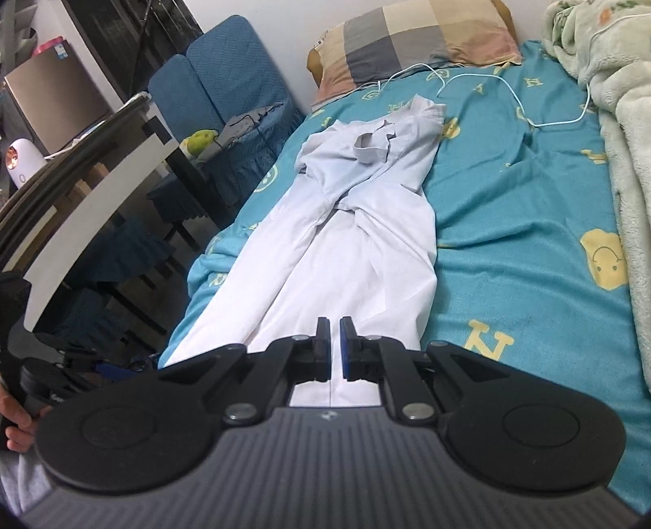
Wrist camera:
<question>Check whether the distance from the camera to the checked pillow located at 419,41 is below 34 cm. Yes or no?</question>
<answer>no</answer>
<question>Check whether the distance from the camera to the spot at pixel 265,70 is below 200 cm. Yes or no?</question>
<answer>yes</answer>
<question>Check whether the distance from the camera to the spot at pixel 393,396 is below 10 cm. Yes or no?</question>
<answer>yes</answer>
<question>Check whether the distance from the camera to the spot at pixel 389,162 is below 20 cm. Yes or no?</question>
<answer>no</answer>
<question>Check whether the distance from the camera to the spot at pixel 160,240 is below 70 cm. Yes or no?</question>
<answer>no</answer>
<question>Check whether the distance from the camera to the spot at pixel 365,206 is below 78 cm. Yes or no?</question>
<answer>yes</answer>
